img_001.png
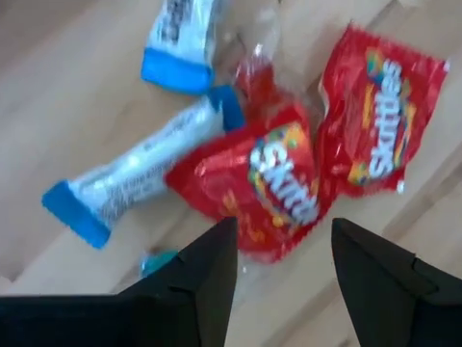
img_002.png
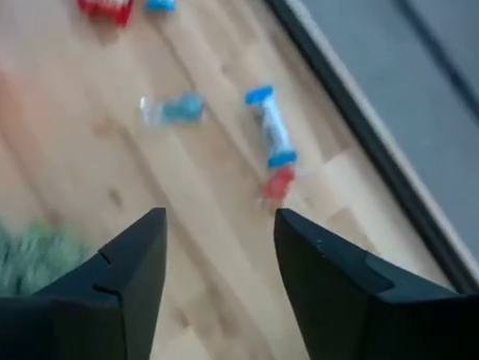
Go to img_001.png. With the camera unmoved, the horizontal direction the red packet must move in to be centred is left.
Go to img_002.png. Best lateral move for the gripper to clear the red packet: right.
